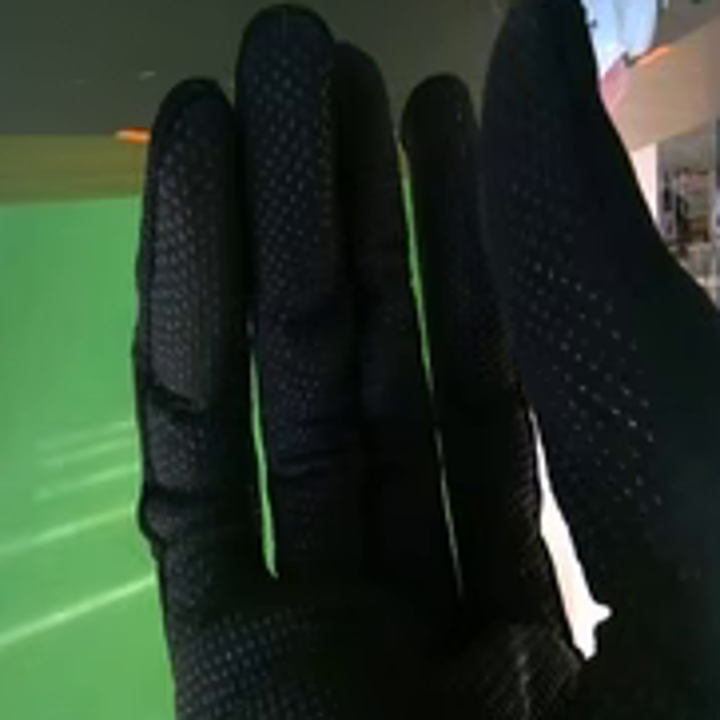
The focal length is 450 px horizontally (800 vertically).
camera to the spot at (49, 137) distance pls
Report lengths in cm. From the lens, the spot at (49, 137) is about 27 cm away.
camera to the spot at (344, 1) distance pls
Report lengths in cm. From the lens, the spot at (344, 1) is about 21 cm away.
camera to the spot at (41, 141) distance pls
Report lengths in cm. From the lens, the spot at (41, 141) is about 27 cm away.
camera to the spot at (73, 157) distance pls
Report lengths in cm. From the lens, the spot at (73, 157) is about 31 cm away.
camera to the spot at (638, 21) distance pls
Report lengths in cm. From the lens, the spot at (638, 21) is about 13 cm away.
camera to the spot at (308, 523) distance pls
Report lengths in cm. From the lens, the spot at (308, 523) is about 9 cm away.
